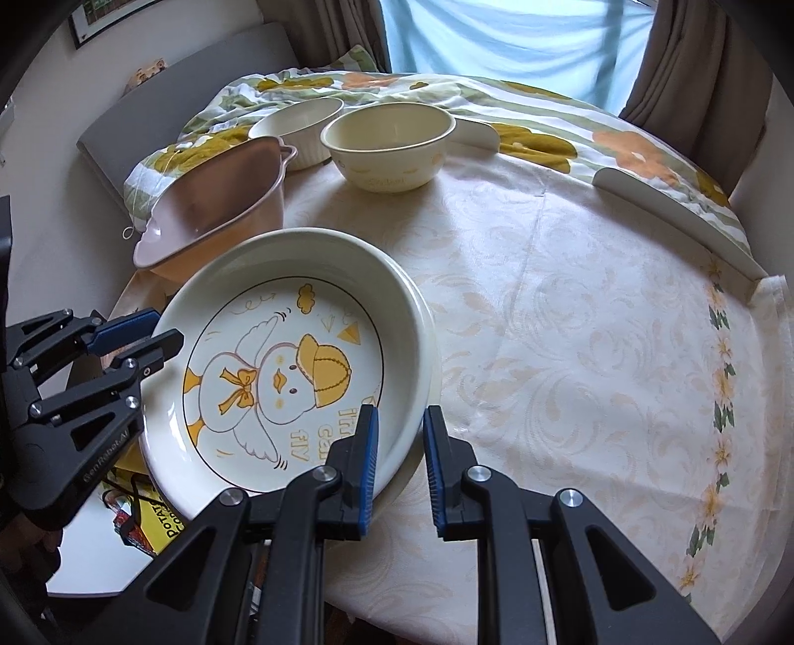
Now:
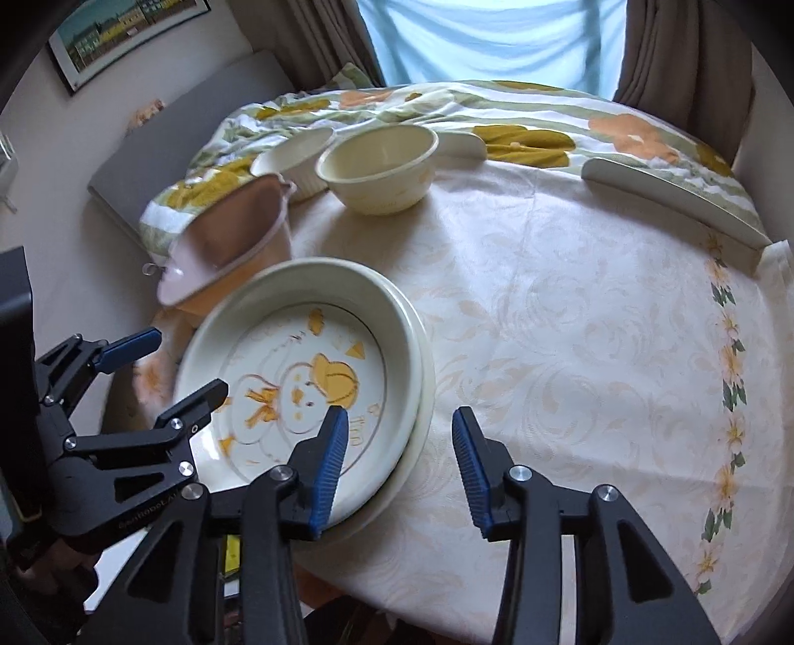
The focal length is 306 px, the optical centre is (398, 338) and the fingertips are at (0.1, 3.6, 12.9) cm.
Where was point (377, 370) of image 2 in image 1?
[373, 359]
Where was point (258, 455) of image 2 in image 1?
[231, 446]
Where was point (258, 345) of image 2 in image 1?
[238, 320]
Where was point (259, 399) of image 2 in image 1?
[234, 381]
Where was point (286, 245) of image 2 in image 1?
[279, 213]
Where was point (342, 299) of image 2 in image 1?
[338, 276]
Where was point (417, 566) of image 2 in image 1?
[405, 577]
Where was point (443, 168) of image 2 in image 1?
[453, 155]
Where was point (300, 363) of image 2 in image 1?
[285, 343]
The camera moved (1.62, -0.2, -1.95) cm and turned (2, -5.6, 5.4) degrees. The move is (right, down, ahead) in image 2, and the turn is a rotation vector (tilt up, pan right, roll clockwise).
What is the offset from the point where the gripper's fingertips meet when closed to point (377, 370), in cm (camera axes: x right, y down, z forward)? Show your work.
Match in image 1: (373, 359)
Lens distortion: small
With the camera's turn undone = (373, 359) rotated by (-2, 5.6, -5.4) degrees = (405, 371)
Parallax in x = 405 - 377 = 28 px
Pixels from centre = 405 - 398 = 7 px
Depth = (focal length * move right - pixels from centre * move ahead) / parallax = (306 * 1.62 - 7 * (-1.95)) / 28 = (495.72 - (-13.65)) / 28 = 509.37 / 28 = 18.2 cm
Right of the camera = (x - centre x) * depth / focal length = (377 - 398) * 18.2 / 306 = -1.2 cm
Down from the camera = (y - centre y) * depth / focal length = (370 - 338) * 18.2 / 306 = 1.9 cm
Offset = (right, down, depth) - fingertips = (-1.2, 1.9, 18.2) - (0.1, 3.6, 12.9) = (-1.3, -1.7, 5.3) cm
Would closing now pinch that exact spot? no
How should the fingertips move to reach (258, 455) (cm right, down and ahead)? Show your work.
Match in image 1: (231, 446)
Lens distortion: too large to triangulate
Estimated depth ~ 16.9 cm
Right of the camera ~ -8.9 cm
Down from the camera ~ 7.5 cm
Offset = (right, down, depth) - fingertips = (-8.9, 7.5, 16.9) - (0.1, 3.6, 12.9) = (-9.0, 3.9, 4.0) cm
Would closing now pinch that exact spot? no
